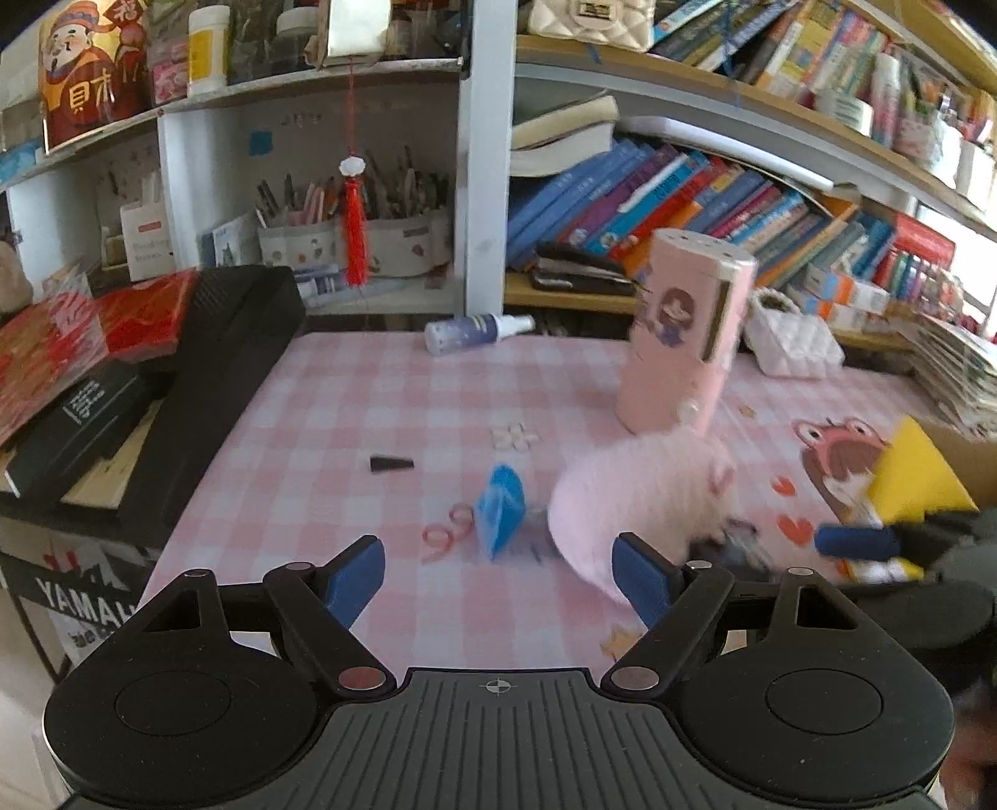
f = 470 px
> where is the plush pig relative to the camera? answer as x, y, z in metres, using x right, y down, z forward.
(0.066, 0.034, 0.221)
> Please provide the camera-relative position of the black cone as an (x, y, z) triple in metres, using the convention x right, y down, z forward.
(-0.079, 0.024, 0.327)
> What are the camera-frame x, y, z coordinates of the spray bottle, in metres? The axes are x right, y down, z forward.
(-0.025, -0.100, 0.458)
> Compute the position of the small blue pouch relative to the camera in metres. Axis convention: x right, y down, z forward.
(-0.001, 0.048, 0.262)
